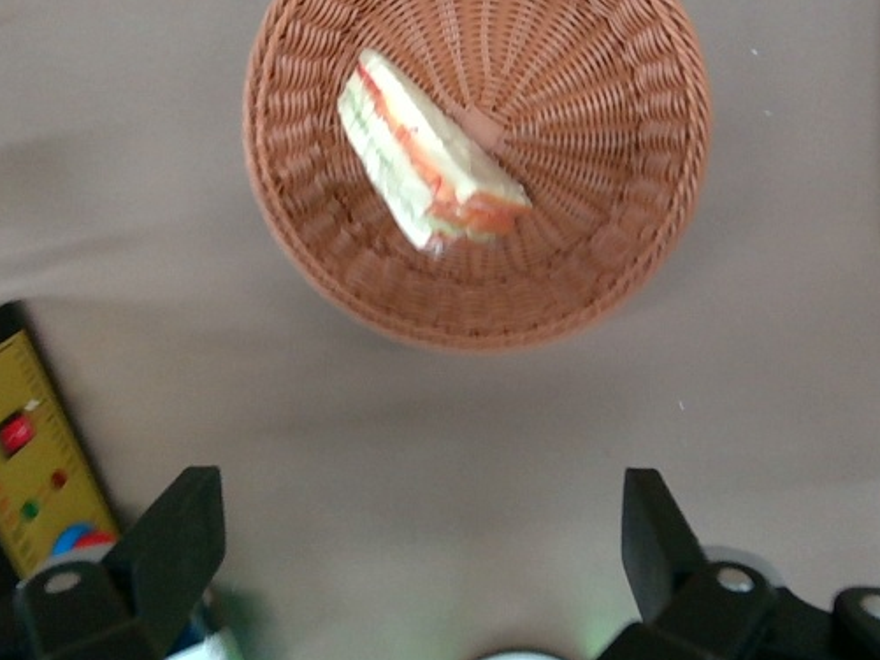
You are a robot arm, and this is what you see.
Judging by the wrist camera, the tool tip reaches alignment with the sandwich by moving up.
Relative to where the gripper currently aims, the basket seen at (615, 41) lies 10.3 centimeters to the right and 14.6 centimeters up.
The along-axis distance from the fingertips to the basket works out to 30.8 centimeters.
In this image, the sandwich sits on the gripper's left.
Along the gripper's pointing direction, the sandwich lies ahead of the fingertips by 23.7 centimeters.
